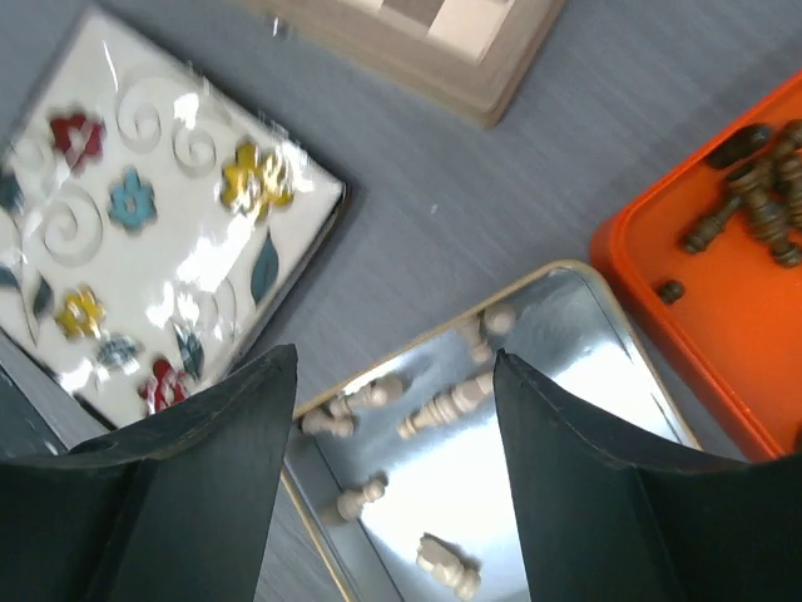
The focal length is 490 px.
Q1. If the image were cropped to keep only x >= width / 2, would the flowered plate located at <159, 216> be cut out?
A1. yes

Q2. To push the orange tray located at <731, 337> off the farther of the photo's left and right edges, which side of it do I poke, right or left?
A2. right

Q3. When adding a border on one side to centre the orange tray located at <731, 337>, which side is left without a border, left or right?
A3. left

